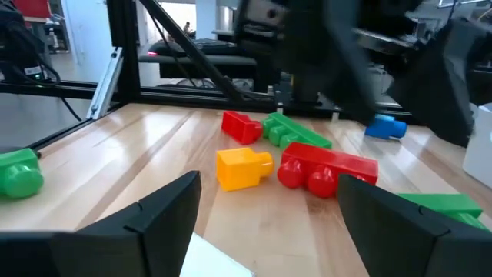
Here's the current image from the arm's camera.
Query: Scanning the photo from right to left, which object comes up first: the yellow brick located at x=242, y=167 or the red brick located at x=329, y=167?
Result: the red brick
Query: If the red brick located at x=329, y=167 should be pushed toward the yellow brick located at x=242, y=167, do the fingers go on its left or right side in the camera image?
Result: right
